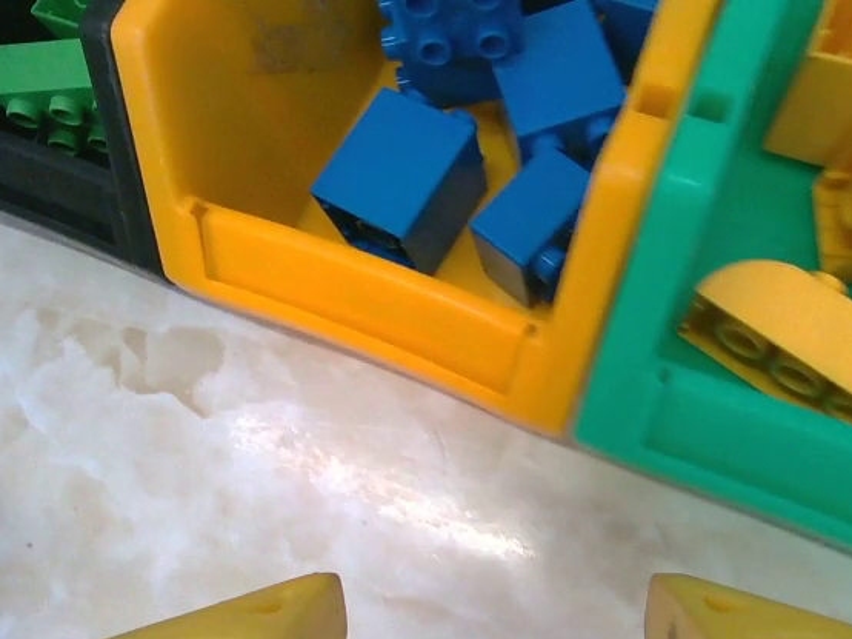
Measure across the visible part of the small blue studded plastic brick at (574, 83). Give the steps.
Real size ≈ 3.2 cm
Edges: (506, 104), (616, 71)
Apparent size = √((616 − 506)² + (104 − 71)²) = 115 px
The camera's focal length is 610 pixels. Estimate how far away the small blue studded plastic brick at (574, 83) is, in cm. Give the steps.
Distance from the camera = focal length × real size / apparent size = 610 × 3.2 / 115 = 17.0 cm
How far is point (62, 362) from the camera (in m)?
0.205
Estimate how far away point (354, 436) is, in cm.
18.4
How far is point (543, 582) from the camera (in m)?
0.166
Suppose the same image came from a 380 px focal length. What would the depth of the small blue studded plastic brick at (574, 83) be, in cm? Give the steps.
Distance from the camera = focal length × real size / apparent size = 380 × 3.2 / 115 = 10.6 cm
